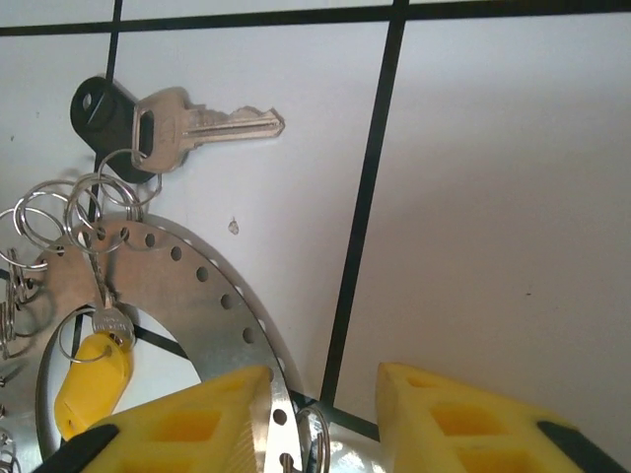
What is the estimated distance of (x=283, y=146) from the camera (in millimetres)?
104

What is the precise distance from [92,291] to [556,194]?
14.4 cm

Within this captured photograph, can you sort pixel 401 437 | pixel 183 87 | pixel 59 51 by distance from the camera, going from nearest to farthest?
pixel 401 437 < pixel 183 87 < pixel 59 51

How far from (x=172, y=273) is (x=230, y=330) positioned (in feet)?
0.09

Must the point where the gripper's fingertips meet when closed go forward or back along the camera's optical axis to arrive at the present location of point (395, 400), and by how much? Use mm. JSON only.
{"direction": "back", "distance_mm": 21}

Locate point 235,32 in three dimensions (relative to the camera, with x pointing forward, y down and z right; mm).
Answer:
(111, -60, -23)

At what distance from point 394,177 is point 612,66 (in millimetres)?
46

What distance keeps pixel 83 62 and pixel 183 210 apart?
0.240ft

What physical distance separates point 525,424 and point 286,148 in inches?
3.16

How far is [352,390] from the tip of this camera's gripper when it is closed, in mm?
9

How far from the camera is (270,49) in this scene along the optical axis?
0.11 m

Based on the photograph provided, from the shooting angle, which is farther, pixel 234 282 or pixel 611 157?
pixel 234 282

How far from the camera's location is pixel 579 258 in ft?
0.25

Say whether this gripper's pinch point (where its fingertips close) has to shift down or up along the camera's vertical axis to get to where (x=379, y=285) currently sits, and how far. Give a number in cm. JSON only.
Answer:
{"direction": "up", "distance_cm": 2.4}

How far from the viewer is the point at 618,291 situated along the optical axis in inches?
2.89

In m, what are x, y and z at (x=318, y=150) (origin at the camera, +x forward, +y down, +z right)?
(0.100, -0.023, 0.001)

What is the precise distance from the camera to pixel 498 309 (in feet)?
0.27

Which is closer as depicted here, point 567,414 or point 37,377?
point 567,414

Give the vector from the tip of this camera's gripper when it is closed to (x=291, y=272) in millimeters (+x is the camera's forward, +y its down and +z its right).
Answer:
(11, -26, -8)

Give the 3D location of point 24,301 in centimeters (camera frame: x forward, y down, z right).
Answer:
(15.7, 2.5, -11.8)

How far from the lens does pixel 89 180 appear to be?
0.455 ft

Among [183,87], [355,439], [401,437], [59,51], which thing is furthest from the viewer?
[59,51]

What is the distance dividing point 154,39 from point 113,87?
2.2 cm

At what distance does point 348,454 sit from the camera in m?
0.10

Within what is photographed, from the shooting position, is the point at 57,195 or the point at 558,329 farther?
the point at 57,195

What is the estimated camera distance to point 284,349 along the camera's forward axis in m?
0.10

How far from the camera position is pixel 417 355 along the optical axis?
3.54 inches
